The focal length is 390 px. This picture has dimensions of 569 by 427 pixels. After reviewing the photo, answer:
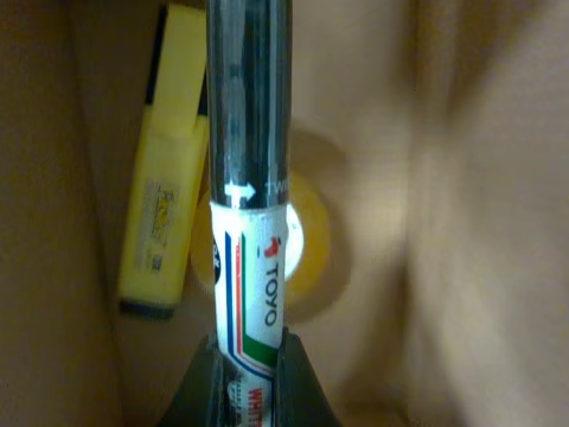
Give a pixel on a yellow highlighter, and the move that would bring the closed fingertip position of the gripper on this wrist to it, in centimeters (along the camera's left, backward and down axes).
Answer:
[161,214], offset (4.1, -5.5, -3.4)

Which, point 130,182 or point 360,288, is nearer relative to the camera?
point 130,182

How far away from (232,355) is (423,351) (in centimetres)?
13.1

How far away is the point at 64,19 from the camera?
0.435 feet

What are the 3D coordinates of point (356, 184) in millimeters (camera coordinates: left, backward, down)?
(-29, -164, -12)

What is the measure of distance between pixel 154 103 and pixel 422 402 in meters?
0.179

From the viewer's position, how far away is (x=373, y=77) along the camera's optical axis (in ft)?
0.507

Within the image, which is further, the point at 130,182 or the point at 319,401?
the point at 130,182

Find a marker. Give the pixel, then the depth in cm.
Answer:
(250, 178), 6.9 cm

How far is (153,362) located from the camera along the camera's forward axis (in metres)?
0.169

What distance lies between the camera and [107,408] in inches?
6.19

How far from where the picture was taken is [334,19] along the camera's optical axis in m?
0.148

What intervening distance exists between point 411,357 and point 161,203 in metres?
0.134

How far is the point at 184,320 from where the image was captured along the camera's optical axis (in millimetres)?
166

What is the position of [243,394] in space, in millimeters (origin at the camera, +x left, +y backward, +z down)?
(9, -78, 37)

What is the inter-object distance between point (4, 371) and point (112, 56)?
0.112 metres

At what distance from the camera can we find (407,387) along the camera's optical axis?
18.8 centimetres

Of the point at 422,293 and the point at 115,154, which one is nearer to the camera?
the point at 115,154

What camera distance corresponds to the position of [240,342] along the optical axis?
77 millimetres
